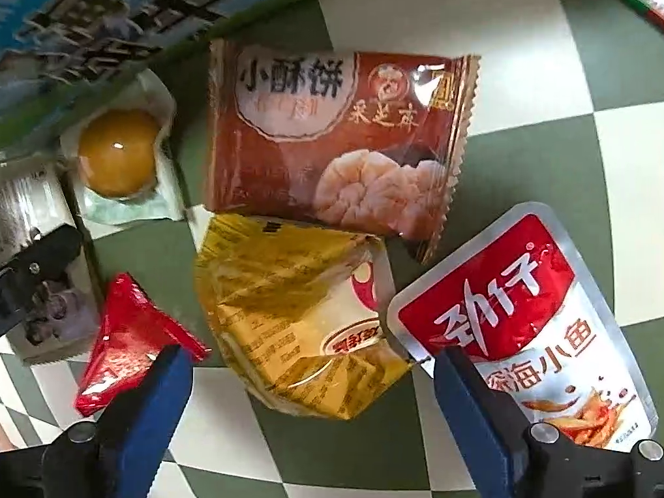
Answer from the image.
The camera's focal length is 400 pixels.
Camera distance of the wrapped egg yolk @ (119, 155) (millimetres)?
149
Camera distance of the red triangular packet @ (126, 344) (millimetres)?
179
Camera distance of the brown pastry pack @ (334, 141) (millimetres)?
132
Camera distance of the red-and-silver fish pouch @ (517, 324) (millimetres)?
125
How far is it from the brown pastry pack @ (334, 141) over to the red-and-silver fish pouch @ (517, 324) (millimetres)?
89
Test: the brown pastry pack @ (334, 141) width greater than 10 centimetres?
no
